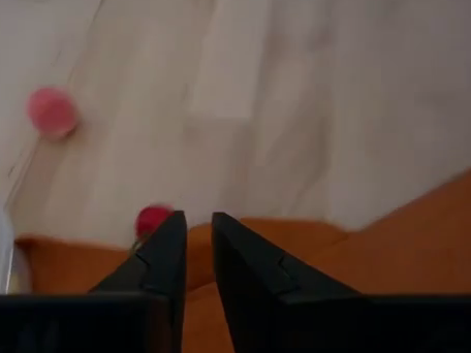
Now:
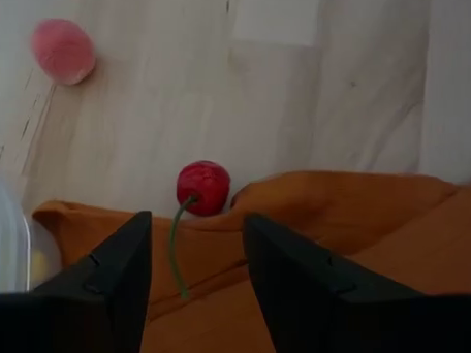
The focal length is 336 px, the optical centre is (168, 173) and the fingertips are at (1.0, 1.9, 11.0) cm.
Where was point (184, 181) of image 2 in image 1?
[143, 218]
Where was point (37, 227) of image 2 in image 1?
[16, 252]
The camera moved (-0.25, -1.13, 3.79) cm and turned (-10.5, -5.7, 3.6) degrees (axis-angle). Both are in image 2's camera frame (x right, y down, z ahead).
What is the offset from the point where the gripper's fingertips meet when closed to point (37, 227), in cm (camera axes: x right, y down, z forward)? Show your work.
Match in image 1: (16, 252)
Lens distortion: small
Without the rotation = (16, 252) rotated by (10.5, 5.7, -3.6) degrees = (61, 195)
Shift in y = 195 − 227 = -32 px
Pixels from centre = 195 − 173 = 22 px
Depth = (focal length × move down − pixels from centre × move ahead) ÷ shift = (336 × (-1.13) − 22 × 3.79) ÷ (-32) = (-379.68 − 83.38) ÷ (-32) = -463.06 ÷ (-32) = 14.5 cm
Right of the camera = (x − centre x) × depth ÷ focal length = (37 − 168) × 14.5 ÷ 336 = -5.7 cm
Down from the camera = (y − centre y) × depth ÷ focal length = (227 − 173) × 14.5 ÷ 336 = 2.3 cm
Offset = (right, down, depth) − fingertips = (-5.7, 2.3, 14.5) − (1.0, 1.9, 11.0) = (-6.7, 0.4, 3.5) cm
Between the fingers? no
